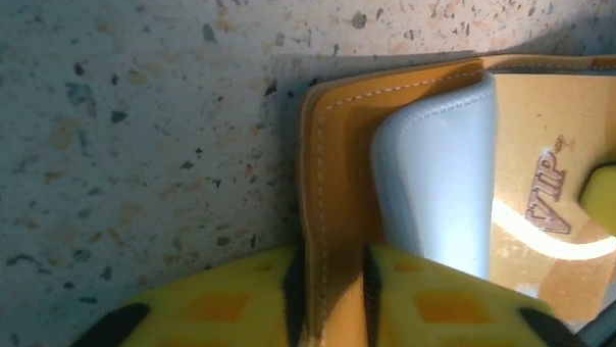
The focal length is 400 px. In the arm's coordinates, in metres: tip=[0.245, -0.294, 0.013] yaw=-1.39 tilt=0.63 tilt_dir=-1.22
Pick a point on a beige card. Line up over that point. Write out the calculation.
Beige card: pixel (541, 129)
Where the gripper would land: (331, 264)
Offset right in the image ≈ 0.065 m
Offset up in the image ≈ 0.022 m
Image right, in the arm's axes = (cos(yaw), sin(yaw)) = (cos(-1.39), sin(-1.39)) = (0.180, -0.984)
Image up, in the arm's axes = (-sin(yaw), cos(yaw)) = (0.984, 0.180)
Move = offset right × image right + offset up × image up = 0.065 × (0.180, -0.984) + 0.022 × (0.984, 0.180) = (0.033, -0.060) m
Goal = tip + move = (0.245, -0.294) + (0.033, -0.060) = (0.278, -0.354) m
Distance to move = √(0.033² + (-0.060)²) = 0.068 m
Already lined up (within 0.02 m)? 0.068 ≥ 0.02, so no
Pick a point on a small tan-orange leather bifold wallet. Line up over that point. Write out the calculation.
Small tan-orange leather bifold wallet: pixel (337, 171)
Where the gripper would land: (331, 264)
Offset right in the image ≈ -0.002 m
Offset up in the image ≈ 0.027 m
Image right, in the arm's axes = (cos(yaw), sin(yaw)) = (cos(-1.39), sin(-1.39)) = (0.180, -0.984)
Image up, in the arm's axes = (-sin(yaw), cos(yaw)) = (0.984, 0.180)
Move = offset right × image right + offset up × image up = -0.002 × (0.180, -0.984) + 0.027 × (0.984, 0.180) = (0.026, 0.007) m
Goal = tip + move = (0.245, -0.294) + (0.026, 0.007) = (0.271, -0.287) m
Distance to move = √(0.026² + 0.007²) = 0.027 m
Already lined up (within 0.02 m)? 0.027 ≥ 0.02, so no
